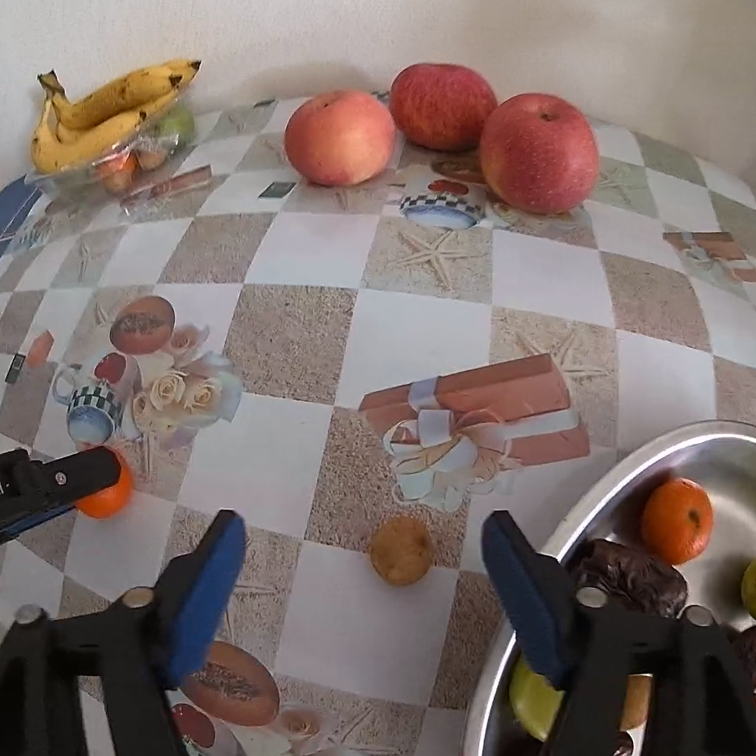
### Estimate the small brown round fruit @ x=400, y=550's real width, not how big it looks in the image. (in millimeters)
24 millimeters

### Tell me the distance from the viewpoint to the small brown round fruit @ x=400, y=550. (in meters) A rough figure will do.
0.14 meters

